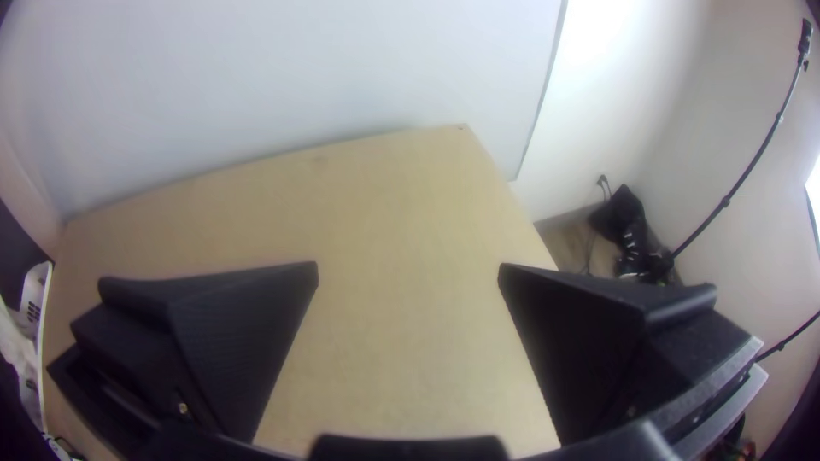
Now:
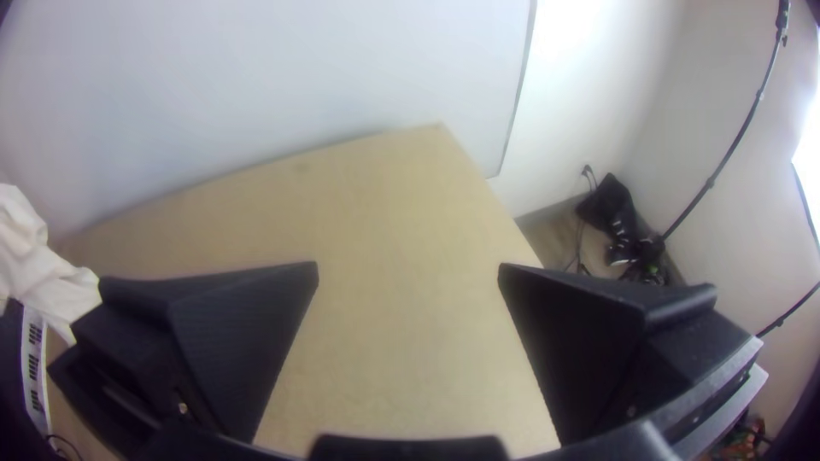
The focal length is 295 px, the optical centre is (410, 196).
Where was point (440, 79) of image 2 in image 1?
[464, 78]
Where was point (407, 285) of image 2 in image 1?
[423, 290]
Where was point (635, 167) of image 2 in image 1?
[651, 180]
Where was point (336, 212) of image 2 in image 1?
[353, 209]
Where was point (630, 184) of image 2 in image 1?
[644, 197]
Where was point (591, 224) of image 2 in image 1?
[602, 235]
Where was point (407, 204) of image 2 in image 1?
[427, 205]
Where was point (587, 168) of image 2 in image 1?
[602, 178]
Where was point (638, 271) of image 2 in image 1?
[646, 285]
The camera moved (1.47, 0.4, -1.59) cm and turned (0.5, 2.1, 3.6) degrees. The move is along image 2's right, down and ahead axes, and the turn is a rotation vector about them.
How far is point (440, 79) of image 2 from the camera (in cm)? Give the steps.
Same point in image 1: (464, 78)
Lens distortion: small
Without the rotation = (464, 78) rotated by (-0.5, -2.1, -3.6) degrees = (445, 79)
Parallax in x = 445 - 440 = 5 px, too small to triangulate
Depth ≈ 67.8 cm
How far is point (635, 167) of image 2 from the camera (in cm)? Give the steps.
Same point in image 1: (651, 180)
Lens distortion: too large to triangulate
Depth ≈ 128.9 cm
